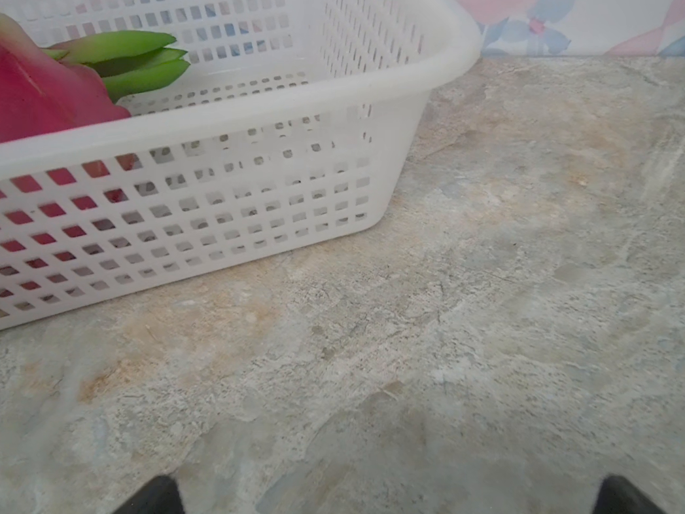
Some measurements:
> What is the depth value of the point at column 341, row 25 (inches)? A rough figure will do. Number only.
12
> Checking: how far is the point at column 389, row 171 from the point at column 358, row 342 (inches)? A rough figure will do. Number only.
3
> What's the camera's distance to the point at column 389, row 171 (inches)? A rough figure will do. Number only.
8
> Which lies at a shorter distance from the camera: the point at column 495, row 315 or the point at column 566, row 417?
point at column 566, row 417
